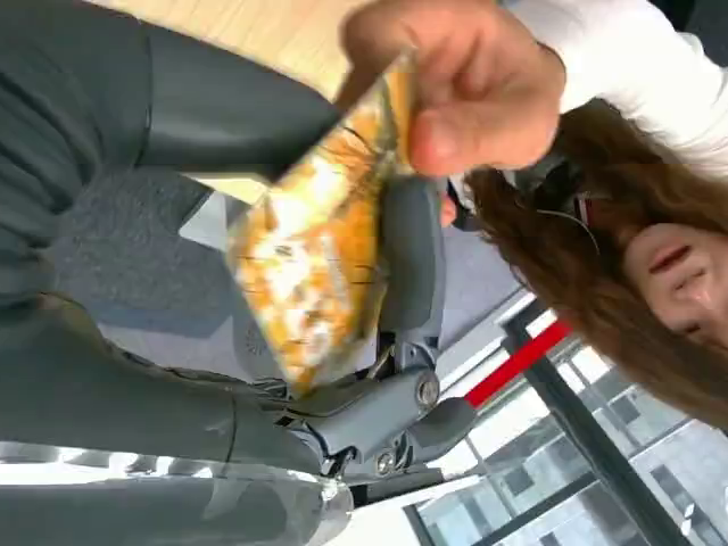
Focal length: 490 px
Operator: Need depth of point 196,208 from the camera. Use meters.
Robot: 1.66
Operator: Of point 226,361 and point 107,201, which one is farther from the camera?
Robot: point 226,361
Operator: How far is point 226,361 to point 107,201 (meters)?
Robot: 1.19
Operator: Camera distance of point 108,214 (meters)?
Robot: 1.51
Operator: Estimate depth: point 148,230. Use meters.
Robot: 1.63
